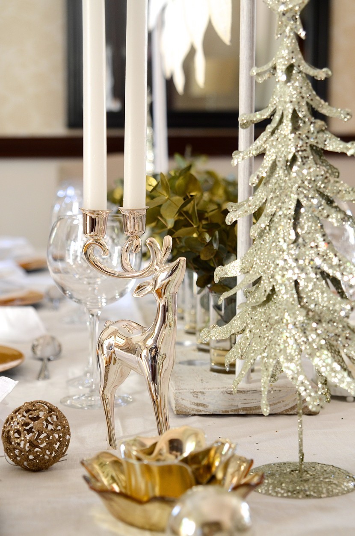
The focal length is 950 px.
Question: Let me know whether the silver spoon at pixel [45, 352] is farther from the camera than 0.7m.
Answer: yep

Question: Can you tell how far the gold metal flower bowl at pixel [165, 474] is from the camera? Answer in a sentence.
Answer: In camera coordinates, the gold metal flower bowl at pixel [165, 474] has a depth of 0.787m.

Question: Guess how far the glass cylinder vase at pixel [219, 320] is from the lens. Answer in a sentence.
Answer: From the viewpoint of this photo, the glass cylinder vase at pixel [219, 320] is 1.133m away.

Question: distance from the silver spoon at pixel [45, 352] to the glass cylinder vase at pixel [219, 320]? Answer in a sentence.
Answer: The estimated distance from the glass cylinder vase at pixel [219, 320] to the silver spoon at pixel [45, 352] is 0.261m.

Question: Depth to pixel [252, 332], please. Tell me briefly.
Answer: The estimated depth of pixel [252, 332] from the camera is 0.888m.

Question: What depth would a depth sensor at the camera report for the wine glass at pixel [87, 287]? Tell me briefly.
Answer: The depth of the wine glass at pixel [87, 287] is 1.138m.

